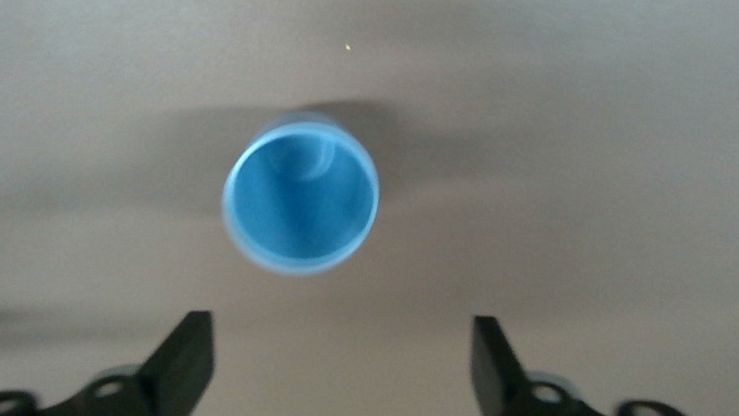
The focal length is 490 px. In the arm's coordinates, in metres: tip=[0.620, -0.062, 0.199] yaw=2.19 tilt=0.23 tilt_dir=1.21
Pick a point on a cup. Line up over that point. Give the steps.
Cup: pixel (301, 192)
Going straight down, the gripper lands at: (323, 178)
Error right in the picture ≈ -0.016 m
Error up in the picture ≈ -0.009 m
Picture right, in the arm's axes = (cos(yaw), sin(yaw)) = (cos(2.19), sin(2.19)) = (-0.580, 0.814)
Picture up, in the arm's axes = (-sin(yaw), cos(yaw)) = (-0.814, -0.580)
Move = error right * picture right + error up * picture up = -0.016 * (-0.580, 0.814) + (-0.009) * (-0.814, -0.580) = (0.017, -0.008) m
Target = tip + move = (0.620, -0.062) + (0.017, -0.008) = (0.637, -0.070) m
Distance to move = sqrt(0.017^2 + (-0.008)^2) = 0.019 m
Lined up already (within 0.02 m)? 0.019 < 0.02, so yes
